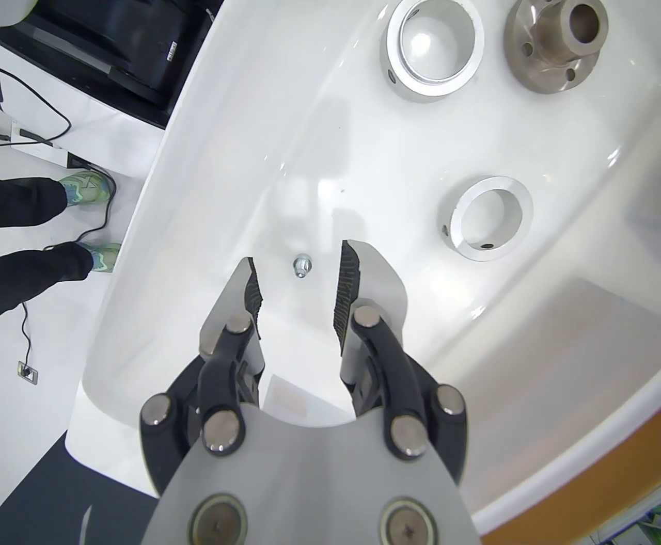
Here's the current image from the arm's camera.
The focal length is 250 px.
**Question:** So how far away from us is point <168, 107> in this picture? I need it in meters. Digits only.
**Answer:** 0.548

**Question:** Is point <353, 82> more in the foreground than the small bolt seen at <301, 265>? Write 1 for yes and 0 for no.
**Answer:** 1

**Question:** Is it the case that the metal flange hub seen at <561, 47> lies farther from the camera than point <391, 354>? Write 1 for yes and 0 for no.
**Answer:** 1

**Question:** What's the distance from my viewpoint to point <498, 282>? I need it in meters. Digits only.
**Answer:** 0.169

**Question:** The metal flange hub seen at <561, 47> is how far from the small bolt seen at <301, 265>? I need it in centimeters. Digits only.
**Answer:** 17.8

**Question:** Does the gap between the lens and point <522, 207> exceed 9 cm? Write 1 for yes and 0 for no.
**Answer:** 1

